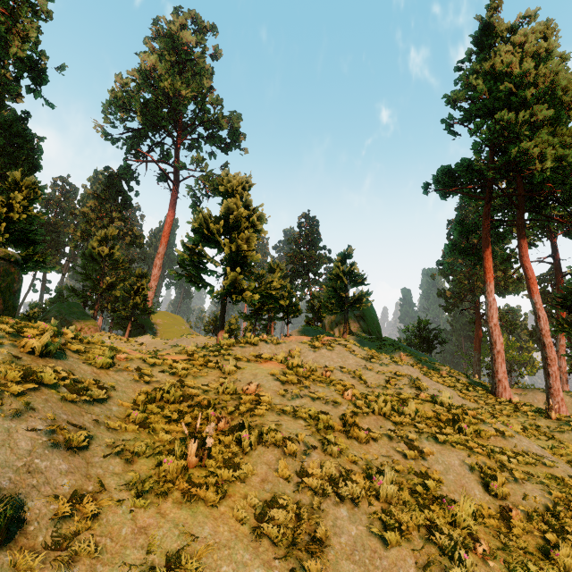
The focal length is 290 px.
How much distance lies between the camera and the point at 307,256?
1954 inches

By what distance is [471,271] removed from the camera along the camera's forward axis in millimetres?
52500

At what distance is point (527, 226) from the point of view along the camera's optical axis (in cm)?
2728

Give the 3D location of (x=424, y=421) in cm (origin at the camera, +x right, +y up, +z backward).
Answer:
(409, -401, -848)

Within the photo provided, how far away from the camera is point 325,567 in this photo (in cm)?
373

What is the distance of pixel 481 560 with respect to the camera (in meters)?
4.32

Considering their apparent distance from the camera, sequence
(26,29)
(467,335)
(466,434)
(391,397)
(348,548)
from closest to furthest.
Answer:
(348,548)
(466,434)
(391,397)
(26,29)
(467,335)

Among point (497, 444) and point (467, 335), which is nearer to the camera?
point (497, 444)

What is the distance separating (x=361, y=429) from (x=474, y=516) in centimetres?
249

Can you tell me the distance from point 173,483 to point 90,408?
2227mm

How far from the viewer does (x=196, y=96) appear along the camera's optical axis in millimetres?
43969

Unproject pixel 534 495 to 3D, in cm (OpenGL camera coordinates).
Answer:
(534, -451, -616)

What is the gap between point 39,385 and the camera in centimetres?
490

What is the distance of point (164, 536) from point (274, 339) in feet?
31.0

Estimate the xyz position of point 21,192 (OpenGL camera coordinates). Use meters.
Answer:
(-10.79, 3.80, -11.64)

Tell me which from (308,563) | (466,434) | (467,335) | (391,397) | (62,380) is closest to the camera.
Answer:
(308,563)

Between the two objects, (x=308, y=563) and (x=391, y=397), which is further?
(x=391, y=397)

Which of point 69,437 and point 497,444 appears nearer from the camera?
point 69,437

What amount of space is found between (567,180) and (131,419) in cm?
2386

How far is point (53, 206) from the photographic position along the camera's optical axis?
6450 centimetres

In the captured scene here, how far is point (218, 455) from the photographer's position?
16.9 feet

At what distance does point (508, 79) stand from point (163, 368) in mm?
22752

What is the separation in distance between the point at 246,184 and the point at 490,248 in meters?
14.8
